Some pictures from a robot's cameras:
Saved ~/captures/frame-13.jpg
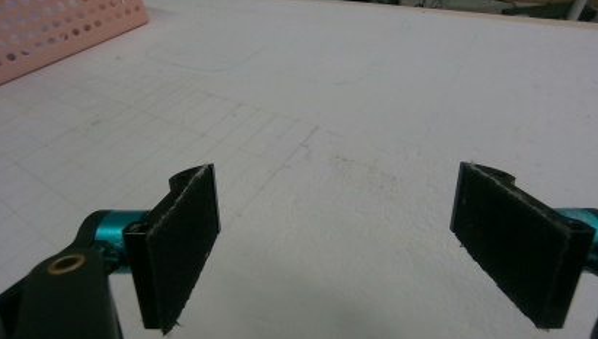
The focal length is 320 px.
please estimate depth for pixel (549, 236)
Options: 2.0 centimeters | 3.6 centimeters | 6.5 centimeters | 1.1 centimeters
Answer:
6.5 centimeters
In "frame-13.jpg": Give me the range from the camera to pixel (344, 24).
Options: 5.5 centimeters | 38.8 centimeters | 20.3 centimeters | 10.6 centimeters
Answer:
38.8 centimeters
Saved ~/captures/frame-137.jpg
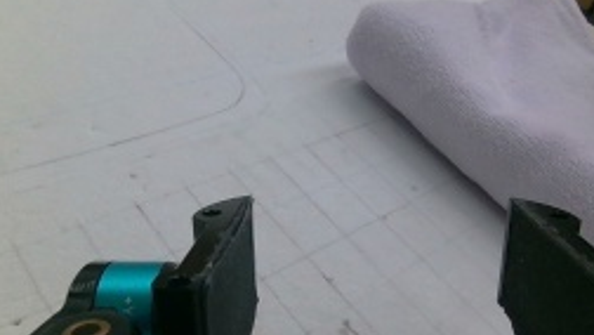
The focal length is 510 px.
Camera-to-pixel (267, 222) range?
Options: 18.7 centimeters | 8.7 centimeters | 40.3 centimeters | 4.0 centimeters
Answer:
18.7 centimeters
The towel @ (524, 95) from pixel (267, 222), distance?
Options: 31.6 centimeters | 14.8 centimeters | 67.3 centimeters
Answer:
14.8 centimeters
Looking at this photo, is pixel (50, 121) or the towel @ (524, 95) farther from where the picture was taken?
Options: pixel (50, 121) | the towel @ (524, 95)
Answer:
the towel @ (524, 95)
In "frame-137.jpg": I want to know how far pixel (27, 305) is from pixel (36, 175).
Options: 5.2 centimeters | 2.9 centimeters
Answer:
5.2 centimeters
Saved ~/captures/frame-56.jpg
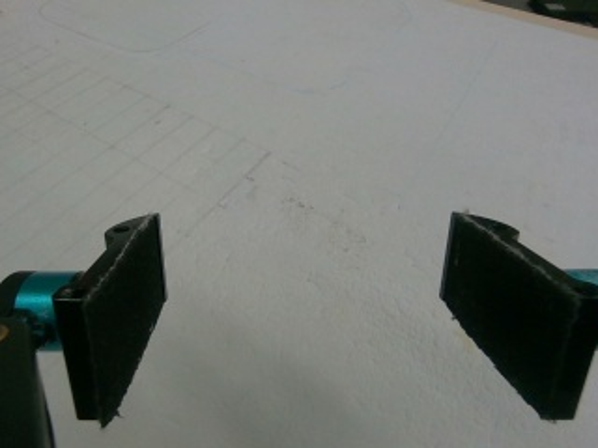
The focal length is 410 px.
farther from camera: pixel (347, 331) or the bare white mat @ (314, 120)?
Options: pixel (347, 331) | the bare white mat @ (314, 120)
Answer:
the bare white mat @ (314, 120)
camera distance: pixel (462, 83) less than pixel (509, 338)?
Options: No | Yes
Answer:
No
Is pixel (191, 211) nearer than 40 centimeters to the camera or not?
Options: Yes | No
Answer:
Yes
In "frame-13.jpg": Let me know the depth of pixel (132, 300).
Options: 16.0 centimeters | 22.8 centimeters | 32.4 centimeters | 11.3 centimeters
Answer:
16.0 centimeters
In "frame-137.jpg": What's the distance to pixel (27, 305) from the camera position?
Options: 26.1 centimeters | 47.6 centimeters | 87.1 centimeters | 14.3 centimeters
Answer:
14.3 centimeters
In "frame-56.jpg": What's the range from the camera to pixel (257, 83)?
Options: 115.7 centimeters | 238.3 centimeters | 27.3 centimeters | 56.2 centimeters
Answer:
27.3 centimeters
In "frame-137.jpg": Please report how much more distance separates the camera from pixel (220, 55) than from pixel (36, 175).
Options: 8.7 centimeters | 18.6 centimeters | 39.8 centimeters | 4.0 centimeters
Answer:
8.7 centimeters
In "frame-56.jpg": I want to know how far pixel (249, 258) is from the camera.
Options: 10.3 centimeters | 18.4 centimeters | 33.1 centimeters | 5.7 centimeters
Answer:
18.4 centimeters
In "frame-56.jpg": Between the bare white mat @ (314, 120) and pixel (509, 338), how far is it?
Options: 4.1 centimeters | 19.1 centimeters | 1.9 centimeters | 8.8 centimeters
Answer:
19.1 centimeters
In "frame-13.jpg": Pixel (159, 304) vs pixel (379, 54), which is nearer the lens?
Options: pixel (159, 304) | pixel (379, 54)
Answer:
pixel (159, 304)
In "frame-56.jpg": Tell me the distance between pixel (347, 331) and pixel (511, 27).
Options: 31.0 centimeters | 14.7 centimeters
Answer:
31.0 centimeters
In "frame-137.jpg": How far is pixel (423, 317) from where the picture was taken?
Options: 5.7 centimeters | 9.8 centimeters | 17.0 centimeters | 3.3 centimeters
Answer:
17.0 centimeters
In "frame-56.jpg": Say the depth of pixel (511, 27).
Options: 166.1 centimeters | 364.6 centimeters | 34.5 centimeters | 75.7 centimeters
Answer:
34.5 centimeters
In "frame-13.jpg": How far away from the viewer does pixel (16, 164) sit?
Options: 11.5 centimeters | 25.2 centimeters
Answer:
25.2 centimeters
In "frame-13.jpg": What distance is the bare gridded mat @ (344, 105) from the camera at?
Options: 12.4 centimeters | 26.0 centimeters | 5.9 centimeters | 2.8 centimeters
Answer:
26.0 centimeters
